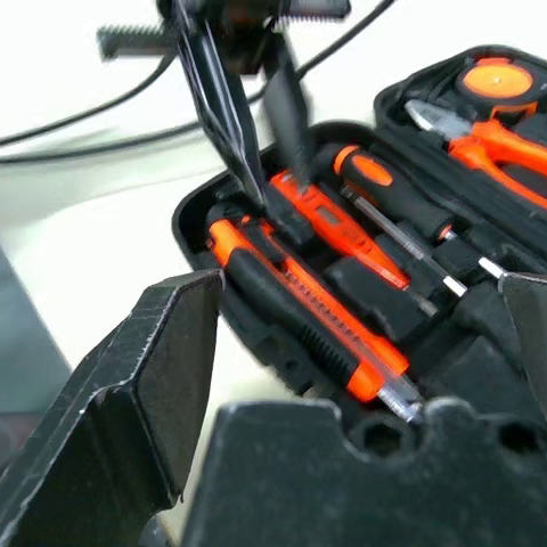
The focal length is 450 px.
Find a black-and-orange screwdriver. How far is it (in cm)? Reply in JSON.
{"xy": [359, 359], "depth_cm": 19.3}
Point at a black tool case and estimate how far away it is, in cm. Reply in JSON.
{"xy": [464, 353], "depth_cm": 19.8}
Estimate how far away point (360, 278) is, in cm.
22.4
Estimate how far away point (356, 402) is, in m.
0.190
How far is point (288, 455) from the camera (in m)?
0.045
